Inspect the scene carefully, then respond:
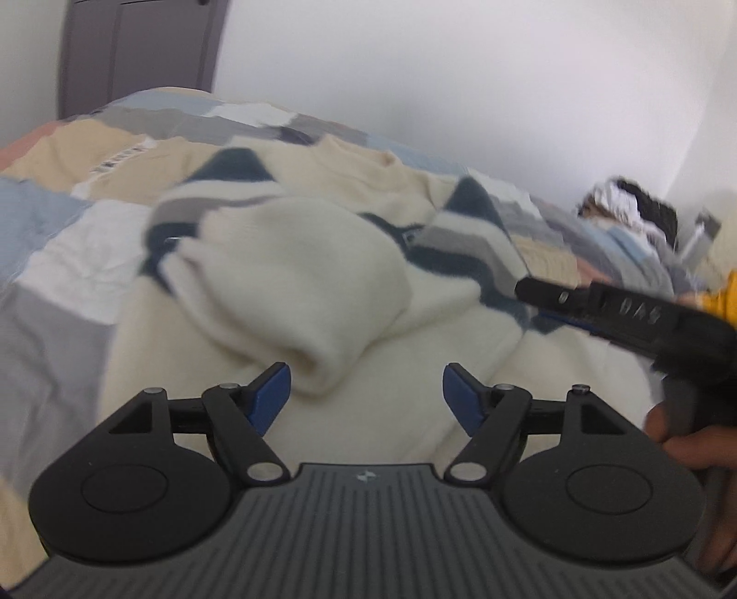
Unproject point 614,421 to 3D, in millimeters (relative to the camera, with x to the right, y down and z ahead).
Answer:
(64, 34, 71)

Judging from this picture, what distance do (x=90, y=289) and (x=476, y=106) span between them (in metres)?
1.222

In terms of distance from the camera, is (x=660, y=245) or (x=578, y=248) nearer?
(x=578, y=248)

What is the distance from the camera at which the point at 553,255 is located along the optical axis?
0.573 meters

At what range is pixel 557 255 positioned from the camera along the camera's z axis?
57.8 centimetres

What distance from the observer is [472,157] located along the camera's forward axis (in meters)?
1.188

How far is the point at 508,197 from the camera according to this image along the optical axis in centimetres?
73.2

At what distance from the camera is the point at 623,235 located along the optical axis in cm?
85.1

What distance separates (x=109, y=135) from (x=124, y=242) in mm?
324

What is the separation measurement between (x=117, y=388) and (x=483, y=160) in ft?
4.256

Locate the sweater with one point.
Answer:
[323, 295]

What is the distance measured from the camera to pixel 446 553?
4.1cm

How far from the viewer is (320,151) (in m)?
0.478

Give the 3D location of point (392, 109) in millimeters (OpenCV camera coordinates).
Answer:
(73, -627, 1098)

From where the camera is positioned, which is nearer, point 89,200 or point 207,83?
point 89,200

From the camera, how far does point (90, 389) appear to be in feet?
0.558

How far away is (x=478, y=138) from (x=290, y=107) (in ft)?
2.241

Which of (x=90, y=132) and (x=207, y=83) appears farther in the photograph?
(x=207, y=83)
